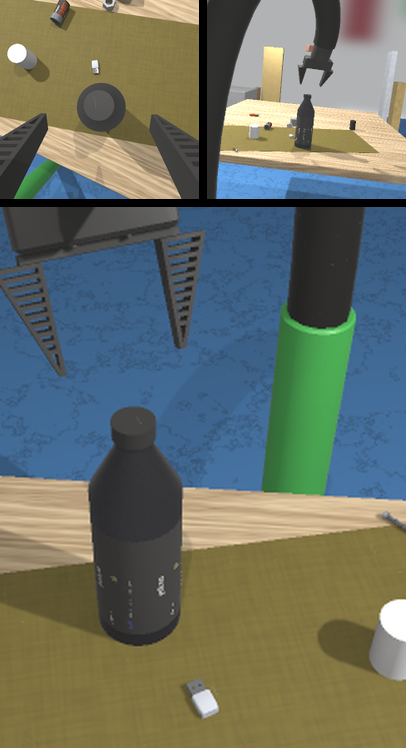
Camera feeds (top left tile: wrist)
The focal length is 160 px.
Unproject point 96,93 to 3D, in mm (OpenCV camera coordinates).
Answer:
(-3, -5, 155)

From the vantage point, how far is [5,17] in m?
0.38

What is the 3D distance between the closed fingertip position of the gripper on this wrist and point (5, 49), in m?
0.37

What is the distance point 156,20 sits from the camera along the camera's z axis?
0.37 metres

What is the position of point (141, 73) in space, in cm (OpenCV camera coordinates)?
(9.6, -5.9, 35.8)

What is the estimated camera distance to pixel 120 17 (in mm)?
370

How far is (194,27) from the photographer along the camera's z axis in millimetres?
360

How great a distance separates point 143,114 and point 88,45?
0.664 feet

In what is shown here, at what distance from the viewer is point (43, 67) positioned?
37.0 centimetres

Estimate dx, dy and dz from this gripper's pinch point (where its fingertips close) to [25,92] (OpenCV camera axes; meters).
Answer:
(-0.171, -0.032, 0.253)

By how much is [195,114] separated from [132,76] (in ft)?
0.53

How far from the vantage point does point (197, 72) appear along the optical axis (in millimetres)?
353

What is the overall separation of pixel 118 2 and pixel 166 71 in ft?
0.65

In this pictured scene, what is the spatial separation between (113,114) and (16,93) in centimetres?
27.9

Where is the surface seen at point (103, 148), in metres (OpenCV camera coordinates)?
(0.009, 0.109, 0.351)

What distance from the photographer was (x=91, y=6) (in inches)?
14.82

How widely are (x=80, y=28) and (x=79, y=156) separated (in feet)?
0.96

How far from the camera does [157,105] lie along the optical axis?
0.35m

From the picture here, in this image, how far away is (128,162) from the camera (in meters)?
0.35

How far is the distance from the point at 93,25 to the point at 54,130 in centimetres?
26.1
